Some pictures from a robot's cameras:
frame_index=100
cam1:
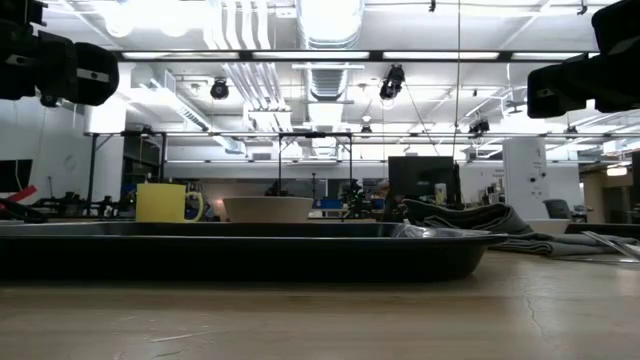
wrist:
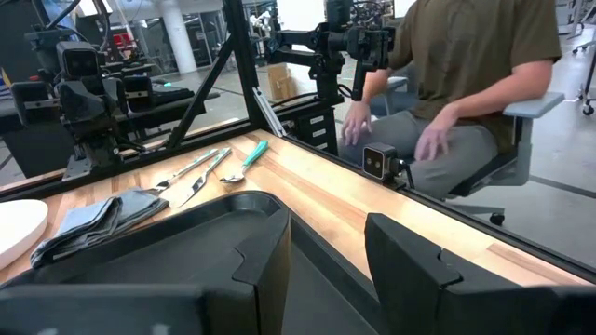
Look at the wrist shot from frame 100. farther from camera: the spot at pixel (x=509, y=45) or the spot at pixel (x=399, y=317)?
spot at pixel (x=509, y=45)
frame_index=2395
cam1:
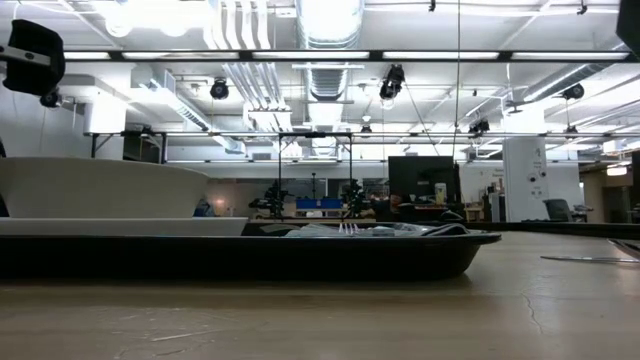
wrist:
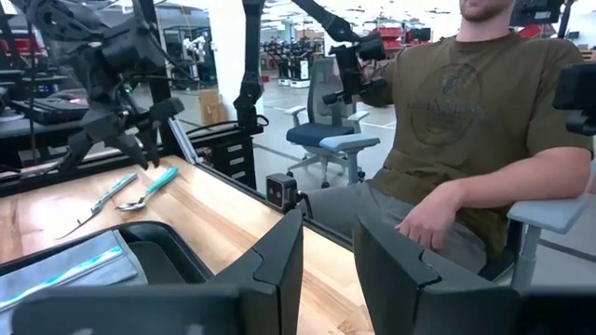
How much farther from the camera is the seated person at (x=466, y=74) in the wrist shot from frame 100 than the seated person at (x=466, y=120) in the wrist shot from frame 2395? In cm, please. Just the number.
23.2
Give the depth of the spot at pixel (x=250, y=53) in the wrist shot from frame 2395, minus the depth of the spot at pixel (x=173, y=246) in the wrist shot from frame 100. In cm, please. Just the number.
38.5
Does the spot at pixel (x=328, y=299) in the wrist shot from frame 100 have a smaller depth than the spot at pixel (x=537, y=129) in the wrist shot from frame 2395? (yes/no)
Yes.
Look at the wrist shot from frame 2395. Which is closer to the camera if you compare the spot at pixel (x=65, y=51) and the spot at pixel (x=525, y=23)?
spot at pixel (x=65, y=51)
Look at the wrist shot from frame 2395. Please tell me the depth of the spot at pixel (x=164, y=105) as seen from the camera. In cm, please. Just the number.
48.3
